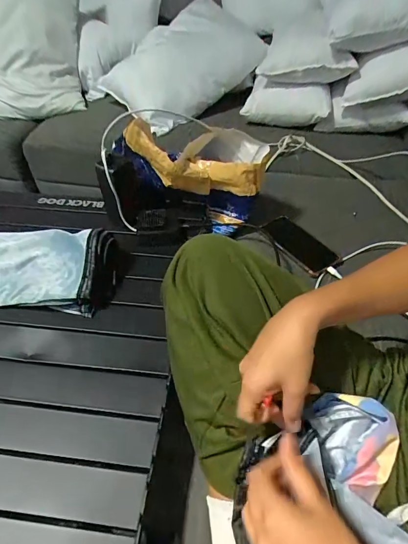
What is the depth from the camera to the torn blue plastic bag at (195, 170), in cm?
71.3
